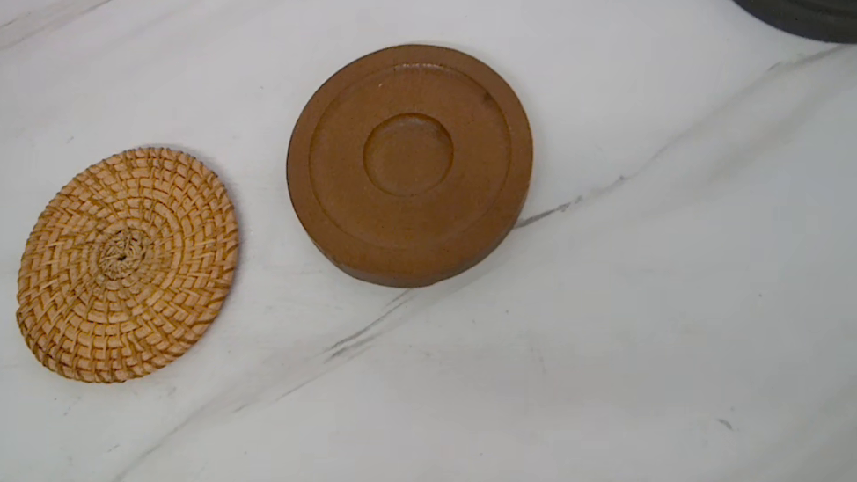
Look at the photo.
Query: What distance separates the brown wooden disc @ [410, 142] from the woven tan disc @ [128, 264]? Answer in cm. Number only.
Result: 13.8
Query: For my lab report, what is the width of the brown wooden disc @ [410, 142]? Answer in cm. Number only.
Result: 10.8
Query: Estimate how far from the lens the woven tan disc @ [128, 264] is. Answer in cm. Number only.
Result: 26.9
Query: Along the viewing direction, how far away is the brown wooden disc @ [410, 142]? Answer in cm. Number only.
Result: 26.8
